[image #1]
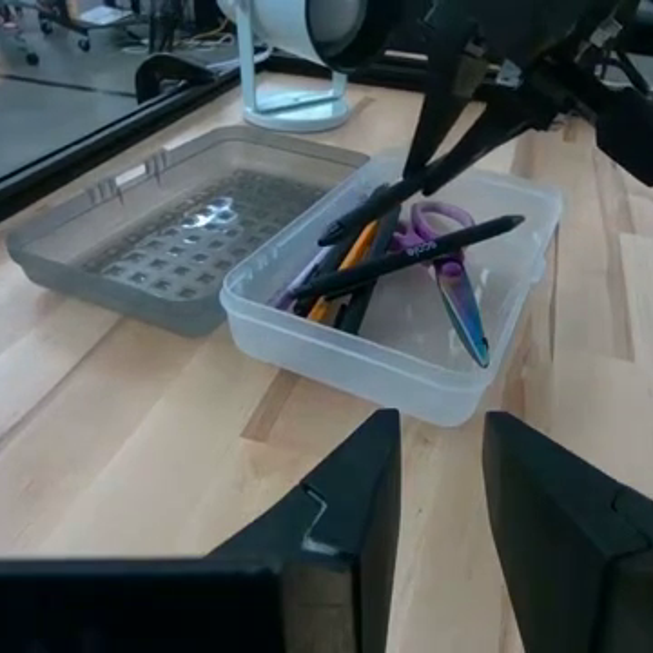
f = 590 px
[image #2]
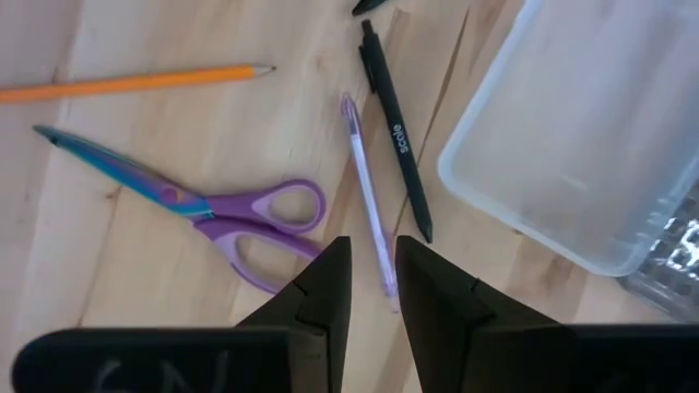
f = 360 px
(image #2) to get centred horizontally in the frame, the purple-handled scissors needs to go right.
